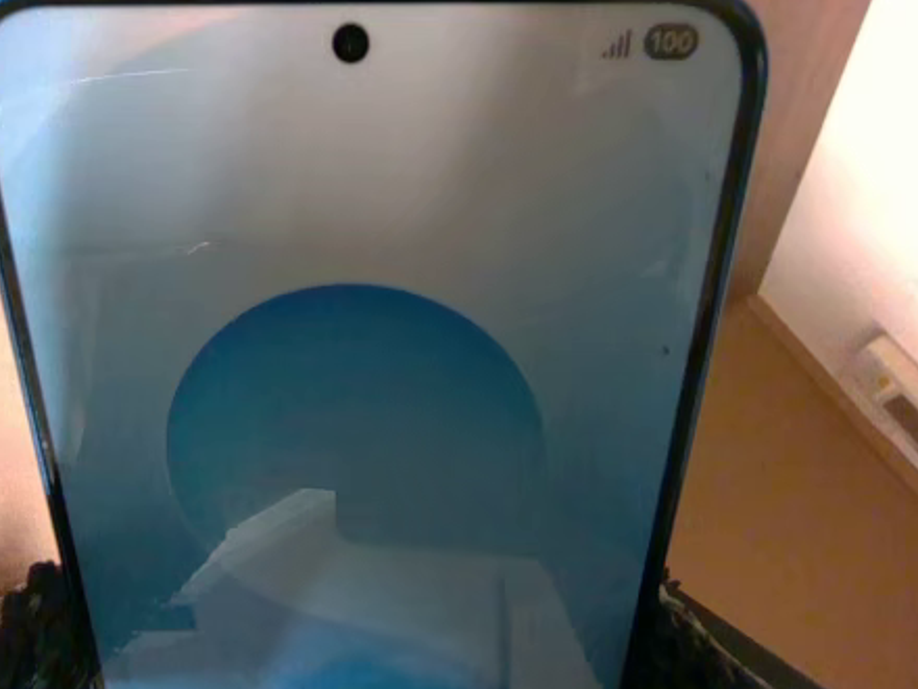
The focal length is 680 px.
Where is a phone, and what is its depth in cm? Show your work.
Location: (359, 209)
Edges: (19, 368), (704, 368)
Size in pixels = 704 − 19 = 685 px
Real size ≈ 7.6 cm
Depth = focal length × real size ÷ size in pixels = 680 × 7.6 ÷ 685 = 7.5 cm
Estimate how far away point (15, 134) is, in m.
0.07
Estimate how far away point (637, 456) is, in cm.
7.8
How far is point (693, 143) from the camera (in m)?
0.07
